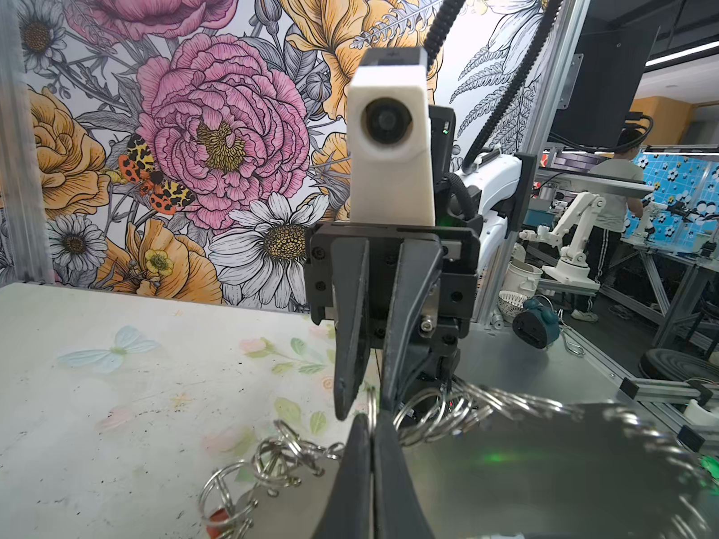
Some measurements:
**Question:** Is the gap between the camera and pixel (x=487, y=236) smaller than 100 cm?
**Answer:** yep

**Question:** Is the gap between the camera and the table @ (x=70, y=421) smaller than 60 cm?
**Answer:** yep

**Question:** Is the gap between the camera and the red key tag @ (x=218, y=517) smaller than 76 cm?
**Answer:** yep

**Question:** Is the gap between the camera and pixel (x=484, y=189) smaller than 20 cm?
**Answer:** nope

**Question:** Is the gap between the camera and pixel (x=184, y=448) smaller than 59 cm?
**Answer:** yep

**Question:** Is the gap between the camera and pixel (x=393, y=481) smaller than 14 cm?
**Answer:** yep

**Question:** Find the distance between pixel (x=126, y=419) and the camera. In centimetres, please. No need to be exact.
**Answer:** 39

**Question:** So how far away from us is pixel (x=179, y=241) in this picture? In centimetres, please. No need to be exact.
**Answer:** 69

